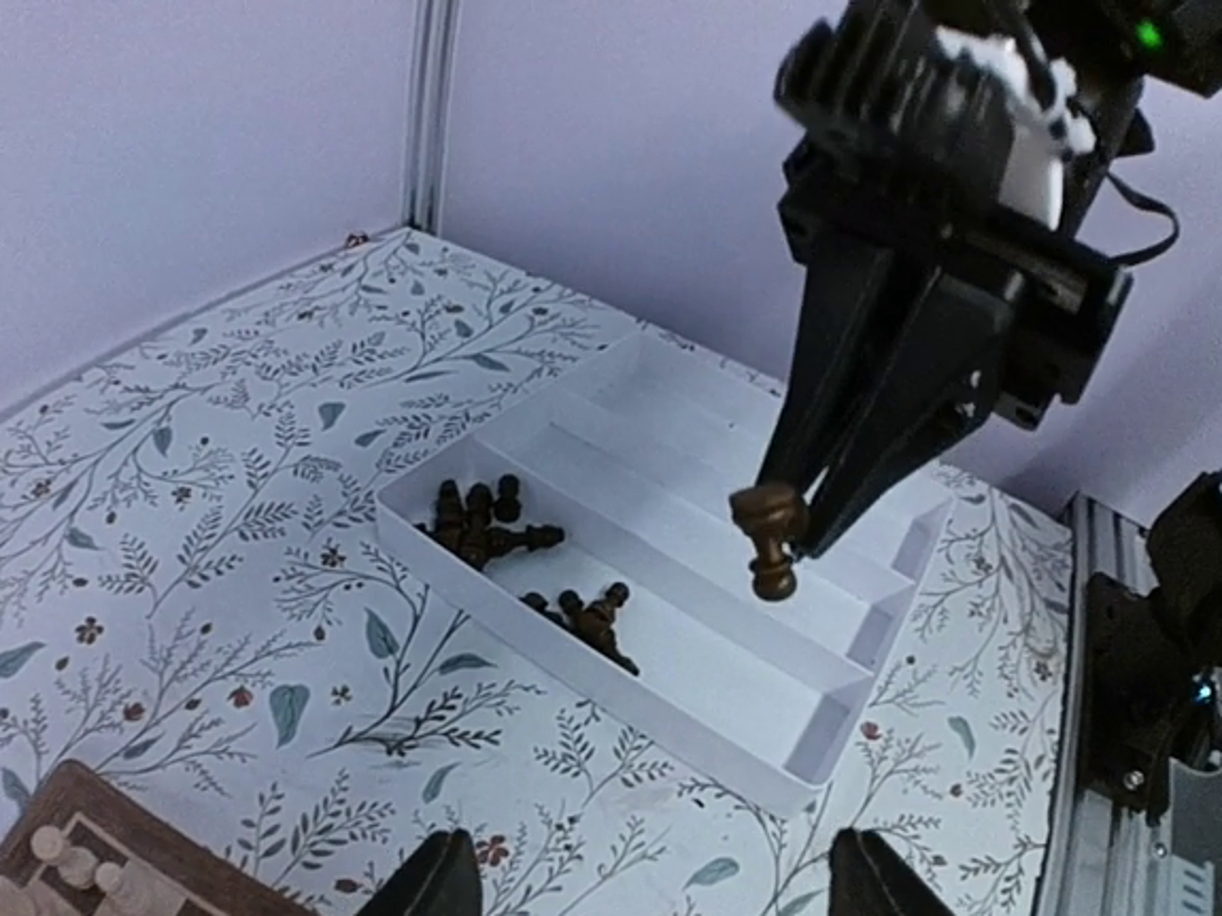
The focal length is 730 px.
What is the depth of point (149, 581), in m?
0.323
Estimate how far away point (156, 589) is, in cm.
32.1
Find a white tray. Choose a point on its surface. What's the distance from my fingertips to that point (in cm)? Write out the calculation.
Where the fingertips would meet: at (654, 866), depth ≈ 9.4 cm
White tray: at (632, 451), depth ≈ 47.4 cm
Forward = object depth − fingertip depth = 47.4 − 9.4 = 38.0 cm
Right of the fingertips ≈ -1.4 cm
Down from the fingertips ≈ -8.3 cm
Total distance = √(forward² + right² + down²) = √(38.0² + (-1.4)² + (-8.3)²) = 38.9 cm
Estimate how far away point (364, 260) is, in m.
0.626
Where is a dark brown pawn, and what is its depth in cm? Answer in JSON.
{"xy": [511, 489], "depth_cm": 40.0}
